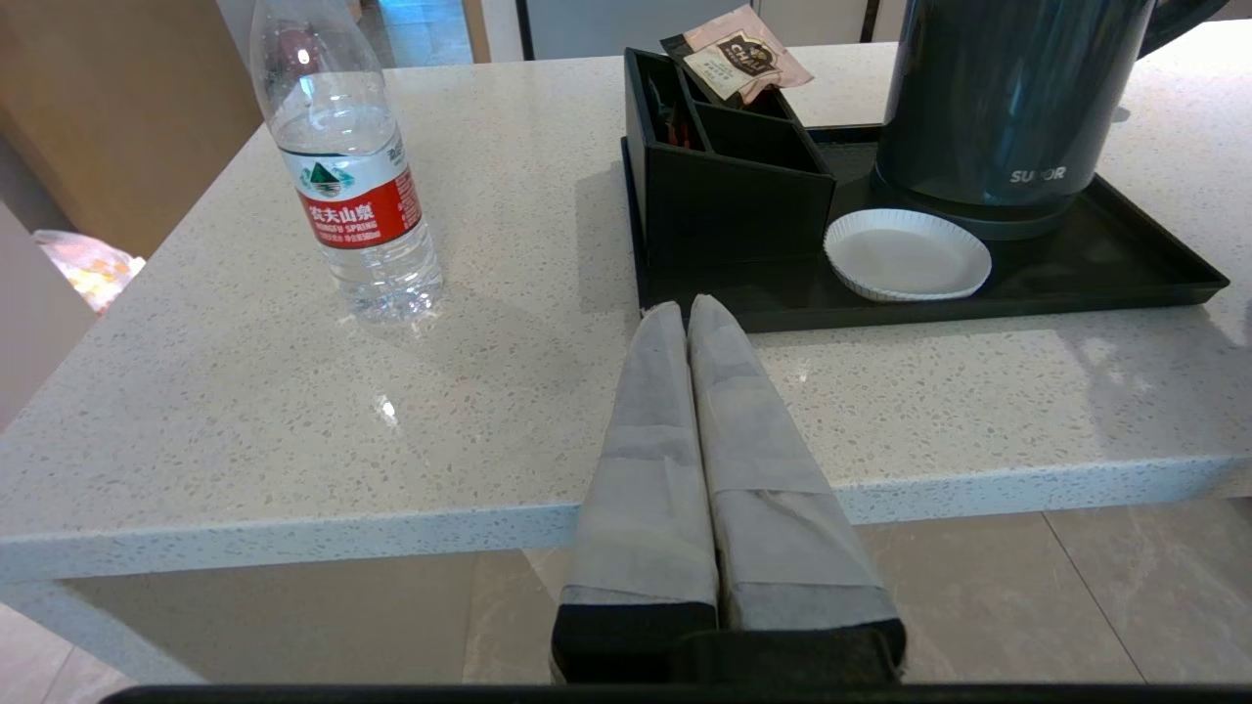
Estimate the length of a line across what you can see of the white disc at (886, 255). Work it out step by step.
Real size ≈ 10.2 cm
Edge pixels: (826, 255), (990, 255)
Apparent size = 990 - 826 = 164 px
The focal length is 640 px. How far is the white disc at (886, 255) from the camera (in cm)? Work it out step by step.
Distance = focal length * real size / apparent size = 640 * 10.2 / 164 = 39.8 cm
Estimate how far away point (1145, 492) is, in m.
0.33
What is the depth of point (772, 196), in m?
0.40
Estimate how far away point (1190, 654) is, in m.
1.14
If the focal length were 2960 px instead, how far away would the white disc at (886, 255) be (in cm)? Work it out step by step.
Distance = focal length * real size / apparent size = 2960 * 10.2 / 164 = 184.1 cm
